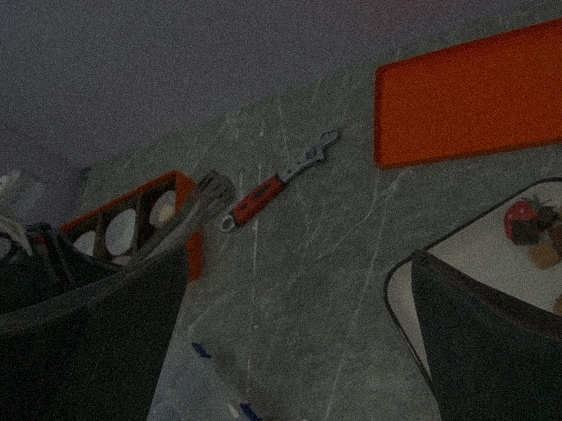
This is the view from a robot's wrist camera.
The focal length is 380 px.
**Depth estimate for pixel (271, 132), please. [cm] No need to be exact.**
71 cm

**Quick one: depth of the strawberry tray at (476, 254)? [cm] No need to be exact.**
44 cm

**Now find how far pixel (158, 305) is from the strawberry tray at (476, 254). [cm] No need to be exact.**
42 cm

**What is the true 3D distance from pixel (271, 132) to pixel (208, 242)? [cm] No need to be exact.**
23 cm

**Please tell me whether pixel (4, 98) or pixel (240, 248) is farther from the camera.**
Pixel (4, 98)

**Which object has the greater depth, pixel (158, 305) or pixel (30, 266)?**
Pixel (30, 266)

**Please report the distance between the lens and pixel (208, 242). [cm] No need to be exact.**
67 cm

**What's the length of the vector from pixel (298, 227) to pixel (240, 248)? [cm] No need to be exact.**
11 cm

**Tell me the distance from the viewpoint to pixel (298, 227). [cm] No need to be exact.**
59 cm

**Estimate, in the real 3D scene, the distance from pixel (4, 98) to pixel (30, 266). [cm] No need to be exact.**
65 cm

